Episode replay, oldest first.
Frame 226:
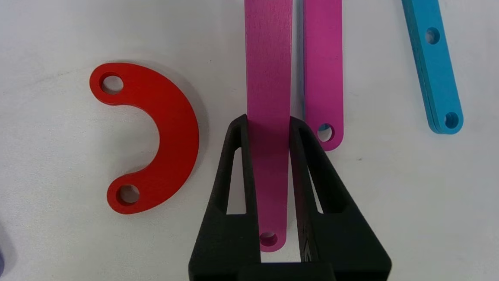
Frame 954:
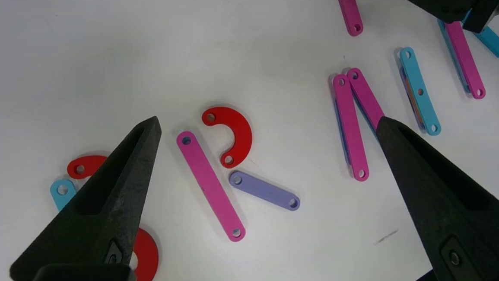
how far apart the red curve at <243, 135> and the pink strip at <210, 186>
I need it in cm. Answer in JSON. {"answer_cm": 6.5}
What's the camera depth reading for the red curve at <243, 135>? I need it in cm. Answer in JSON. {"answer_cm": 30.7}
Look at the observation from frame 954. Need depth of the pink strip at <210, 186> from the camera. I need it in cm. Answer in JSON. {"answer_cm": 29.5}
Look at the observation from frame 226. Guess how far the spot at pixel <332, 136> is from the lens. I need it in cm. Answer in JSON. {"answer_cm": 14.2}
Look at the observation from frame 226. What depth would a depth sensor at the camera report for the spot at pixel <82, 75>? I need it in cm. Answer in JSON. {"answer_cm": 12.6}
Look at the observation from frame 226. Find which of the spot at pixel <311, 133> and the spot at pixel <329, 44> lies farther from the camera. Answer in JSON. {"answer": "spot at pixel <329, 44>"}
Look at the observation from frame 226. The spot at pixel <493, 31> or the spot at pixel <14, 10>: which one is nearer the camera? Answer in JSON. {"answer": "spot at pixel <14, 10>"}
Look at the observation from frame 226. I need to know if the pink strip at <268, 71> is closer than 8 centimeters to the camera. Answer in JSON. {"answer": false}
